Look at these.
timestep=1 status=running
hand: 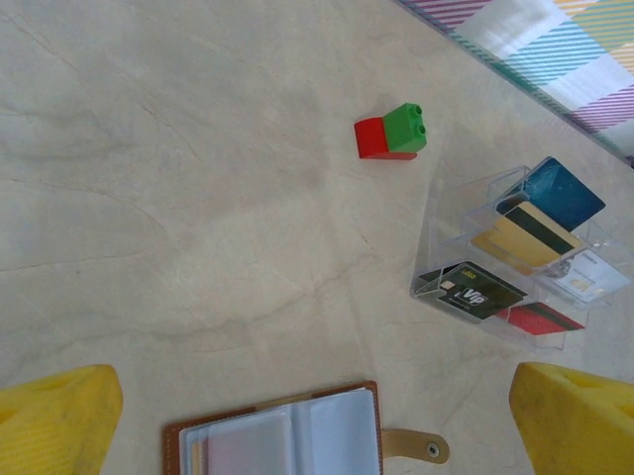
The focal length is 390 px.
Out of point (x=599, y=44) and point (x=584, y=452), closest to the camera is point (x=584, y=452).
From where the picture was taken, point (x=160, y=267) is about 24.1 cm away.
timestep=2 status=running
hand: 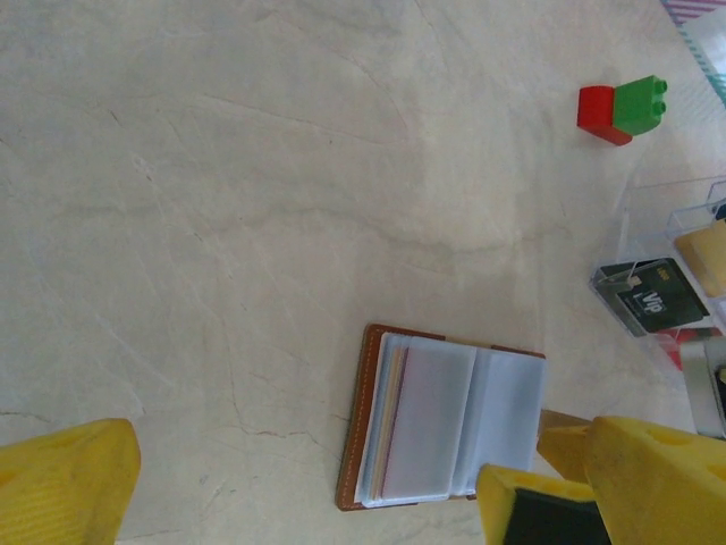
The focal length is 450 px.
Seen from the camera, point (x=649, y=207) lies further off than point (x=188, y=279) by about 21.6 cm.
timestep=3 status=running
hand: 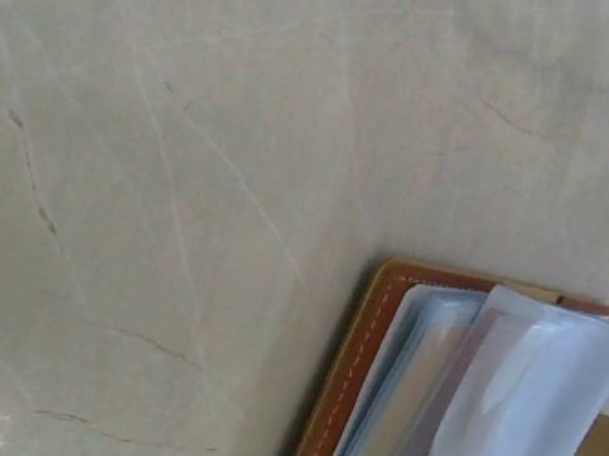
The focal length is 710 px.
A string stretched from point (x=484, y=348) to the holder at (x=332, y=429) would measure 5.1 cm.
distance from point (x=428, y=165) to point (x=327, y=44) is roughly 4.5 cm
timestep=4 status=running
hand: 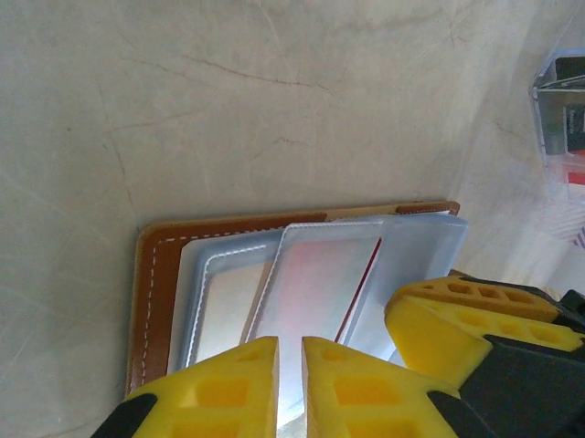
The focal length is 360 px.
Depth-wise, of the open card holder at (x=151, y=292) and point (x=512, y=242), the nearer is the open card holder at (x=151, y=292).
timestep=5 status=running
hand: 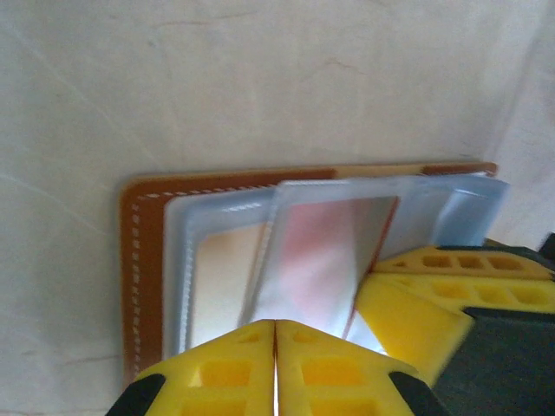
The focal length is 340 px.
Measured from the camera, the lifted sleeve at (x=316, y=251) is 10.9 cm away.
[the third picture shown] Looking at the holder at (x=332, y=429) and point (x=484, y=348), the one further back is point (x=484, y=348).
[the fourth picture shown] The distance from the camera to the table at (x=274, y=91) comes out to 8.7 cm.
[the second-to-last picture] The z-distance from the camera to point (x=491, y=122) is 17.6 cm.
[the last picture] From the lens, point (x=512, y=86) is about 13.7 cm away.
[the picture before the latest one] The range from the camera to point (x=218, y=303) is 10.4 cm.
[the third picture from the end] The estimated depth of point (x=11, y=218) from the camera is 9.1 cm.
